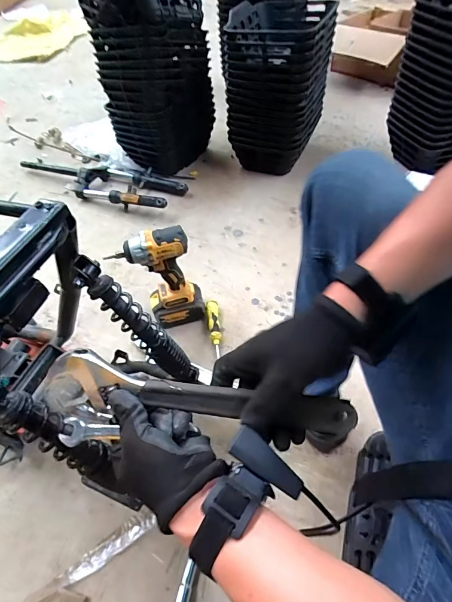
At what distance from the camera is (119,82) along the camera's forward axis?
110.0 centimetres

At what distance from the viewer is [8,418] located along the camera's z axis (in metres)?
0.391

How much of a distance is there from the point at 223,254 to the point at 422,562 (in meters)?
0.845

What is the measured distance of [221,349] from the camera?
82.5 centimetres

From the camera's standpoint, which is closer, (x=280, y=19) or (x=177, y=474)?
(x=177, y=474)

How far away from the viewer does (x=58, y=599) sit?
54.7 centimetres

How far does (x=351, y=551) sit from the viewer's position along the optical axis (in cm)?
52.0

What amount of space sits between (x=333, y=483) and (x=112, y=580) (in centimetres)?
39.6

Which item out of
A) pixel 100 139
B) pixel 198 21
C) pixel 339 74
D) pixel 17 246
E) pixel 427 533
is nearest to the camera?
pixel 427 533

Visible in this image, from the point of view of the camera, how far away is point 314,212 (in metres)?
0.425

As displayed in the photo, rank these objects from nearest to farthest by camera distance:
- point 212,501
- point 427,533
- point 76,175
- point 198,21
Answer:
point 212,501 → point 427,533 → point 198,21 → point 76,175

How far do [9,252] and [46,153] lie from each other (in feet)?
4.517

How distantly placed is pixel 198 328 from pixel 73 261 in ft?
1.447

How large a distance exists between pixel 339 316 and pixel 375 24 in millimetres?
2022

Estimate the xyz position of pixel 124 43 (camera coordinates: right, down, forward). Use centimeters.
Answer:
(-29.7, -75.2, 103.2)

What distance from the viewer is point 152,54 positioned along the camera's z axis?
1020mm

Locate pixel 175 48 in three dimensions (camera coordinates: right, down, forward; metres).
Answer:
(-0.154, -0.768, 1.076)

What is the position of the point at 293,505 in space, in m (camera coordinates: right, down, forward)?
(0.117, 0.354, 0.611)

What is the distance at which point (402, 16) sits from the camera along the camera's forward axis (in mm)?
1549

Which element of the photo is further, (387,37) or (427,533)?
(387,37)

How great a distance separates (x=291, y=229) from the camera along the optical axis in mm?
1091

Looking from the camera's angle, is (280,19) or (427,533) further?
(280,19)

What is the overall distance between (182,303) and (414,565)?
625mm
